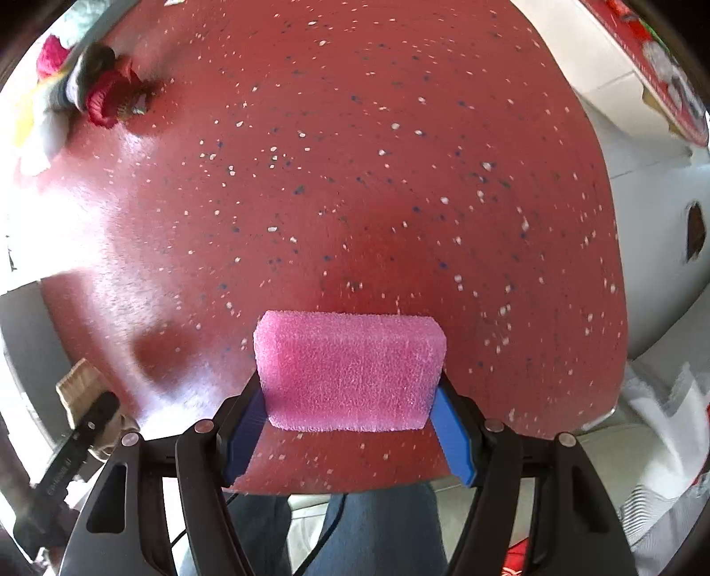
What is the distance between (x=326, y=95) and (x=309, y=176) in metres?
0.04

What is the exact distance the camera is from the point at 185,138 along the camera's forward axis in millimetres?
93

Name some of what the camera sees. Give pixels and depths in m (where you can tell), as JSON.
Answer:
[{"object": "sock", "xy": [80, 390]}, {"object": "pink foam sponge", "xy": [350, 367], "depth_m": 0.087}, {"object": "table", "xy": [355, 177]}]

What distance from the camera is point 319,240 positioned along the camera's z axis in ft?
0.33

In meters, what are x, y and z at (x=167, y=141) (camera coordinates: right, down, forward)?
(-0.089, -0.079, 0.094)

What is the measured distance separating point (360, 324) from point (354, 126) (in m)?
0.07

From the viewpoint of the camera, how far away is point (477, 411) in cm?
7.6

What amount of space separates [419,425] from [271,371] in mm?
59

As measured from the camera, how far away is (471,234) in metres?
0.09

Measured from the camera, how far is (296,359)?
3.38 inches

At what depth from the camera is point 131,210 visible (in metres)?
0.11

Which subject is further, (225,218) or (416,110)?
(225,218)

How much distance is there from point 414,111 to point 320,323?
0.277 feet

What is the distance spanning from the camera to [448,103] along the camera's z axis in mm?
77

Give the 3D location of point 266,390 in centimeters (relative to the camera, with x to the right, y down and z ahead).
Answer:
(-2.9, 3.1, 9.0)

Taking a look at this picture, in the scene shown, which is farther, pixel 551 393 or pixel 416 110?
pixel 551 393

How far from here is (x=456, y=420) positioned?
73 millimetres
